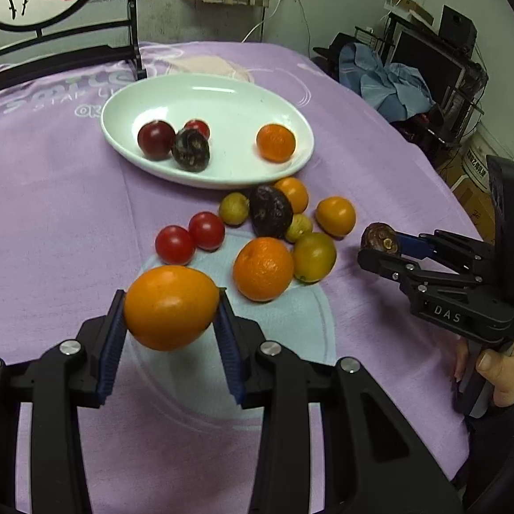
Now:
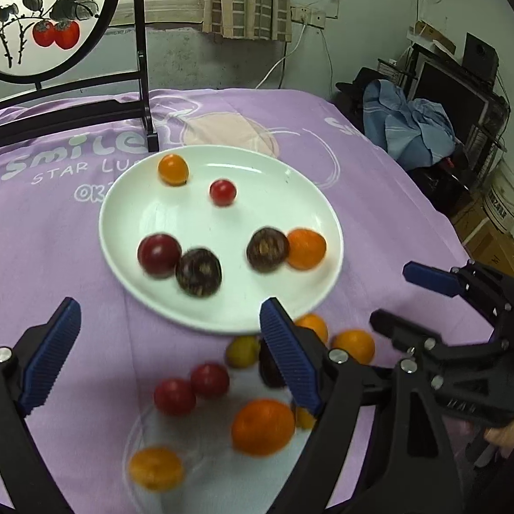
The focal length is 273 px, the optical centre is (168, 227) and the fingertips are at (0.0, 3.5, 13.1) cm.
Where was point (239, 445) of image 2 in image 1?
[241, 284]
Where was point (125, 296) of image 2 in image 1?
[124, 175]
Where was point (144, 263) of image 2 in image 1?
[143, 145]
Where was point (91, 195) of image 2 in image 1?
[89, 112]
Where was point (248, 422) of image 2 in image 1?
[249, 255]
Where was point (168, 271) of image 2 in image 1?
[164, 153]
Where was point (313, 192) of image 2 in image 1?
[284, 105]
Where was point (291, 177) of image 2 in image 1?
[265, 97]
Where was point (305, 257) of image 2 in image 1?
[279, 148]
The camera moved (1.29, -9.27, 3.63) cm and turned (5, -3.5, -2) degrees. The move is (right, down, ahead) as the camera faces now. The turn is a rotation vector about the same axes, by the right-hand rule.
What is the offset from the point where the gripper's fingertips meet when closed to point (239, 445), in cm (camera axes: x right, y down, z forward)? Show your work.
Match in image 1: (241, 284)
Lens distortion: too large to triangulate
Depth ≈ 13.5 cm
Right of the camera ≈ 4.7 cm
Down from the camera ≈ 14.7 cm
Offset = (right, down, depth) - fingertips = (4.7, 14.7, 13.5) - (0.0, 3.5, 13.1) = (4.7, 11.2, 0.4) cm
Is that point where the fingertips would close? no
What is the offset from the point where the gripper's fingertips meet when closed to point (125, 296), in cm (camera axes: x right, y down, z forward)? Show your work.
Match in image 1: (124, 175)
Lens distortion: small
With the camera's turn undone = (124, 175) rotated by (-5, 3.5, 2) degrees = (143, 198)
Disparity in y = 198 - 296 = -98 px
Pixels from centre = 198 - 227 = -29 px
Depth = (focal length · move down - pixels from centre · move ahead) / disparity = (273 · (-9.27) - (-29) · 3.63) / (-98) = (-2530.71 - (-105.27)) / (-98) = -2425.44 / (-98) = 24.7 cm
Right of the camera ≈ -4.0 cm
Down from the camera ≈ 6.5 cm
Offset = (right, down, depth) - fingertips = (-4.0, 6.5, 24.7) - (0.0, 3.5, 13.1) = (-4.0, 3.0, 11.6) cm
Is that point where the fingertips would close? no
